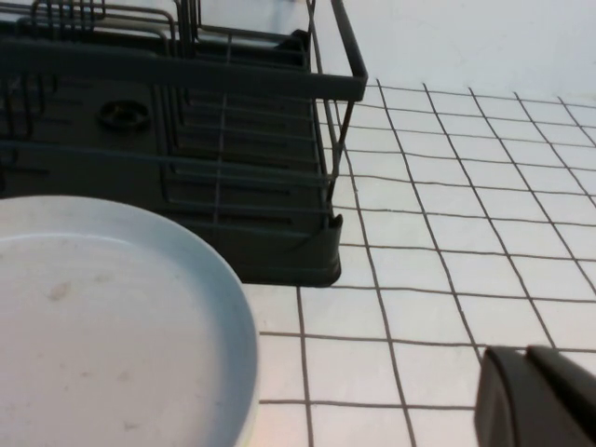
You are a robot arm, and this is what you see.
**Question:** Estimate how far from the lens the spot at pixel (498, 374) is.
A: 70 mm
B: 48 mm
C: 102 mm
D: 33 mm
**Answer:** C: 102 mm

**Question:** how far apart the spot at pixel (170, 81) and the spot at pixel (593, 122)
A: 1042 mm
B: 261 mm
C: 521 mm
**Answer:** C: 521 mm

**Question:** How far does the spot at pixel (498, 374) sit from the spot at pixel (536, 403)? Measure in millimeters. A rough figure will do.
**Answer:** 13 mm

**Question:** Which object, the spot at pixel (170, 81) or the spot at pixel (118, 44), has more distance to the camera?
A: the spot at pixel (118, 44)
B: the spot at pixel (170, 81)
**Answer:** A: the spot at pixel (118, 44)

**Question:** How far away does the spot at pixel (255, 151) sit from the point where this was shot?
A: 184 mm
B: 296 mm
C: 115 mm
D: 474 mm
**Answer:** D: 474 mm

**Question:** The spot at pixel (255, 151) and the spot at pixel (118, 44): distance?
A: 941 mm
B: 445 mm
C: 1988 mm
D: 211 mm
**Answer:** D: 211 mm

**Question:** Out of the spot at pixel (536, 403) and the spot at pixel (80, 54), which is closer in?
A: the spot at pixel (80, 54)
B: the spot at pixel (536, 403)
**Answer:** B: the spot at pixel (536, 403)

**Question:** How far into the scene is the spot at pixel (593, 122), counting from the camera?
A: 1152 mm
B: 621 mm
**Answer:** B: 621 mm

